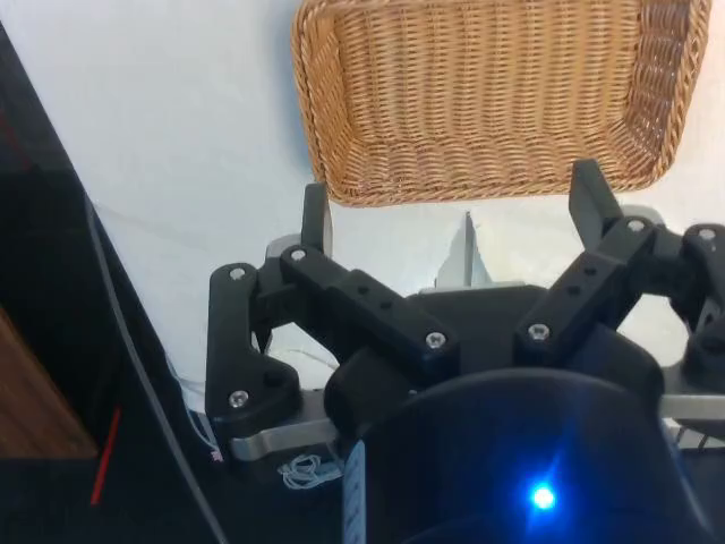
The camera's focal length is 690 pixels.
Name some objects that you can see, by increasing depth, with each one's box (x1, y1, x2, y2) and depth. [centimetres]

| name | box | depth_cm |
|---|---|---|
| brown wicker basket | [292, 0, 711, 206] | 58.7 |
| brown wooden board | [0, 308, 97, 459] | 136.9 |

